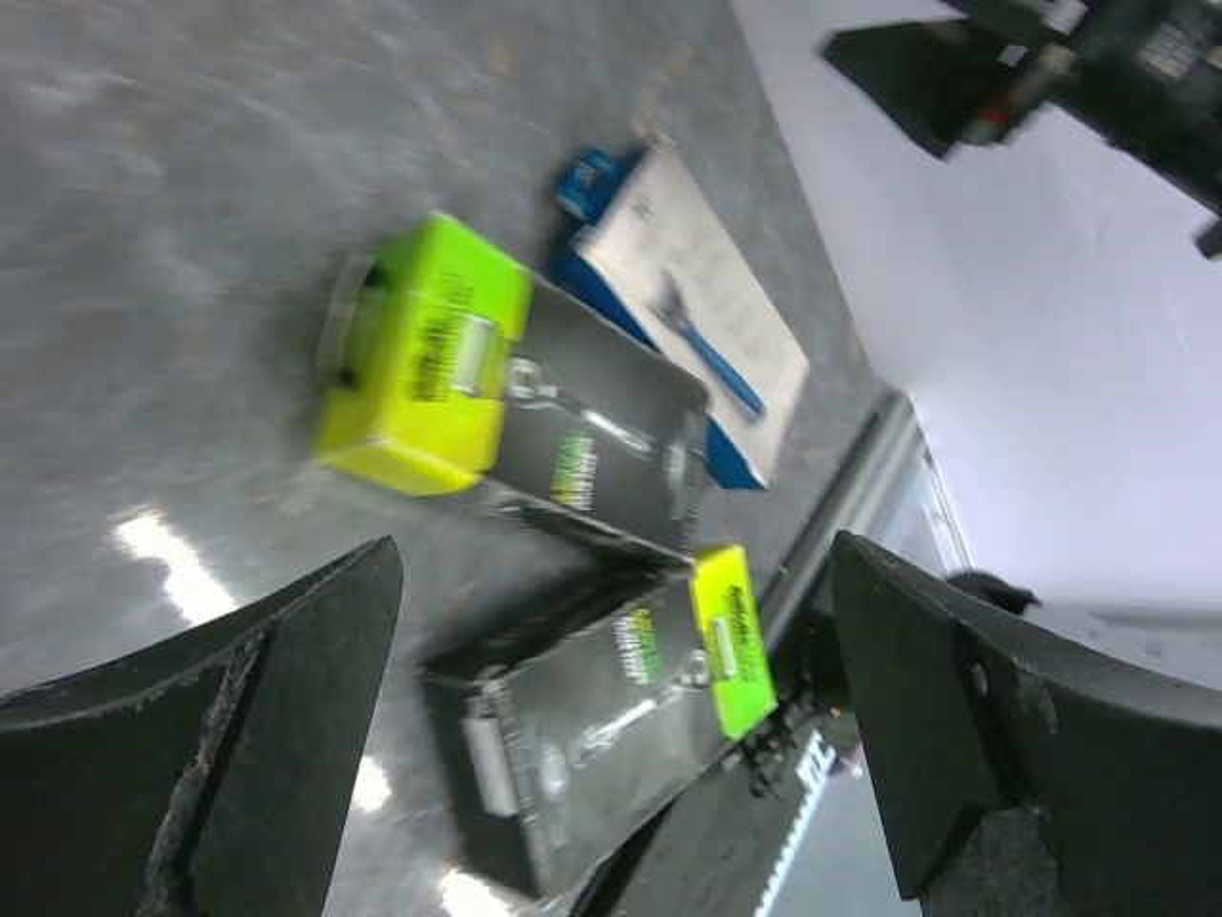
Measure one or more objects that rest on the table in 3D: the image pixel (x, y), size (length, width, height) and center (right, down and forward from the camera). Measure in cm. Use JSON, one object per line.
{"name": "black box", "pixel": [453, 367], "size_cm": [19.5, 9.9, 5.2], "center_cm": [-3.9, -1.8, 34.5]}

